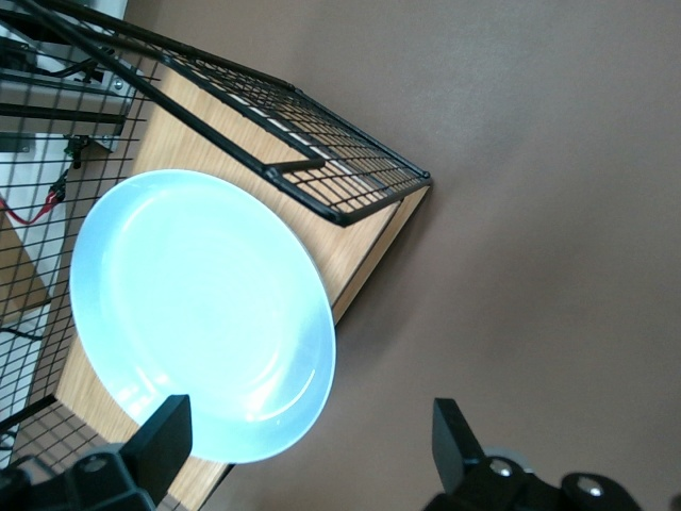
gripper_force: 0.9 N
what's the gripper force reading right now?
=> The gripper force reads 0.9 N.
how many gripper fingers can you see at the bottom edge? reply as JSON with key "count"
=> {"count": 2}
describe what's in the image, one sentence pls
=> A wrist or gripper camera view shows a shiny pale blue plate in front of a light wood surface and a black wire rack, with a plain grey-brown surface to the right and black gripper fingers at the bottom.
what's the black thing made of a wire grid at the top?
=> It's a black wire mesh rack or basket.
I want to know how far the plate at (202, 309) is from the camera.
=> 10.2 in
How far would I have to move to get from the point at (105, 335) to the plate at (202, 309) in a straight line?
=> 3.2 in
